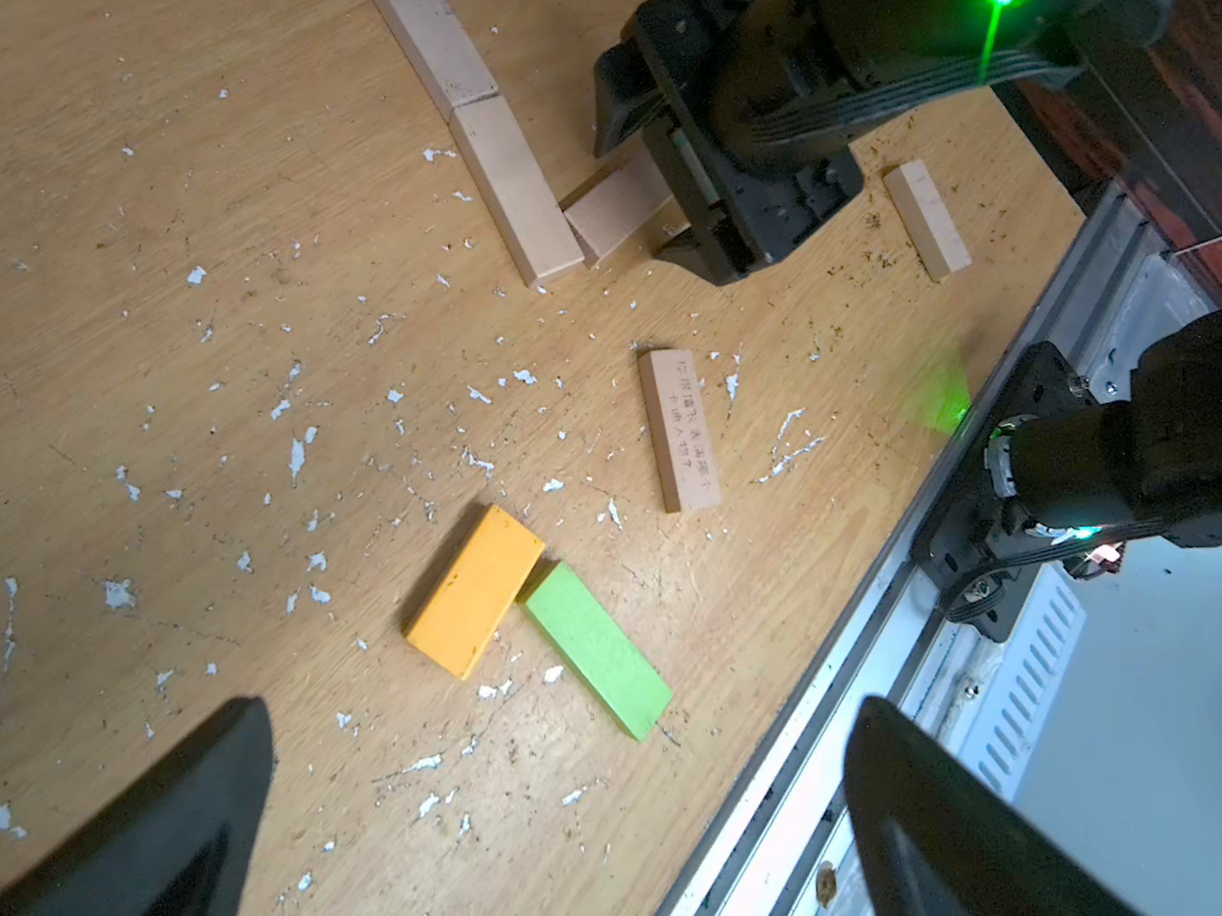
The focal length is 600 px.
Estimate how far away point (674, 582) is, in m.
0.287
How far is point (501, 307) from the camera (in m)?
0.288
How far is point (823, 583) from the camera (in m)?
0.317
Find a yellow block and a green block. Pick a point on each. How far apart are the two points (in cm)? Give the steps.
Yellow block: at (457, 622), depth ≈ 23.5 cm
Green block: at (563, 608), depth ≈ 25.3 cm
Gap in the image plane ≈ 4.2 cm
Depth gap = 25.3 - 23.5 = 1.8 cm
Distance = √(gap in the image plane² + depth gap²) = √(4.2² + 1.8²) = 4.6 cm
